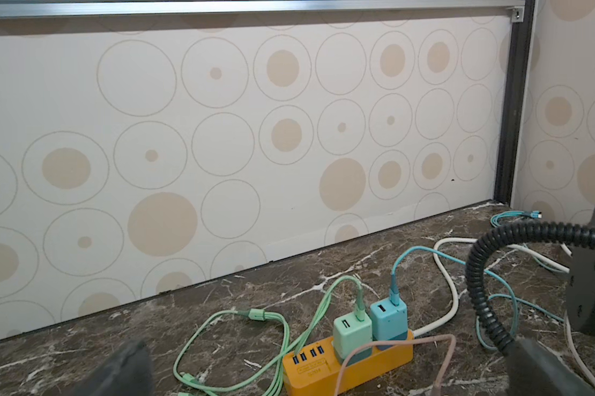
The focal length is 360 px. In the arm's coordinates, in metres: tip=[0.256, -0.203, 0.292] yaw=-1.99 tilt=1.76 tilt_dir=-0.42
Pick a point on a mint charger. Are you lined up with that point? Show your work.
Mint charger: at (349, 335)
Where the gripper would land, going straight down: below the image
Error right in the image ≈ 0.023 m
Error up in the image ≈ 0.250 m
Image right, in the arm's axes = (cos(yaw), sin(yaw)) = (cos(-1.99), sin(-1.99)) = (-0.407, -0.913)
Image up, in the arm's axes = (-sin(yaw), cos(yaw)) = (0.913, -0.407)
Move = error right × image right + error up × image up = 0.023 × (-0.407, -0.913) + 0.250 × (0.913, -0.407) = (0.219, -0.123) m
Goal = tip + move = (0.256, -0.203) + (0.219, -0.123) = (0.475, -0.326) m
Length of the move = √(0.219² + (-0.123)²) = 0.251 m
Lined up (within 0.02 m)? 0.251 ≥ 0.02, so no
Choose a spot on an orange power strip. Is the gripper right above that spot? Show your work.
Orange power strip: at (350, 379)
Where the gripper would land, going straight down: below the image
Error right in the image ≈ 0.024 m
Error up in the image ≈ 0.251 m
Image right, in the arm's axes = (cos(yaw), sin(yaw)) = (cos(-1.99), sin(-1.99)) = (-0.407, -0.913)
Image up, in the arm's axes = (-sin(yaw), cos(yaw)) = (0.913, -0.407)
Move = error right × image right + error up × image up = 0.024 × (-0.407, -0.913) + 0.251 × (0.913, -0.407) = (0.219, -0.124) m
Goal = tip + move = (0.256, -0.203) + (0.219, -0.124) = (0.475, -0.327) m
Length of the move = √(0.219² + (-0.124)²) = 0.252 m
Lined up (within 0.02 m)? 0.252 ≥ 0.02, so no
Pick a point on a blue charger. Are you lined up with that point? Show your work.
Blue charger: at (388, 320)
Where the gripper would land, going straight down: below the image
Error right in the image ≈ 0.069 m
Error up in the image ≈ 0.270 m
Image right, in the arm's axes = (cos(yaw), sin(yaw)) = (cos(-1.99), sin(-1.99)) = (-0.407, -0.913)
Image up, in the arm's axes = (-sin(yaw), cos(yaw)) = (0.913, -0.407)
Move = error right × image right + error up × image up = 0.069 × (-0.407, -0.913) + 0.270 × (0.913, -0.407) = (0.218, -0.173) m
Goal = tip + move = (0.256, -0.203) + (0.218, -0.173) = (0.474, -0.376) m
Length of the move = √(0.218² + (-0.173)²) = 0.278 m
Lined up (within 0.02 m)? 0.278 ≥ 0.02, so no
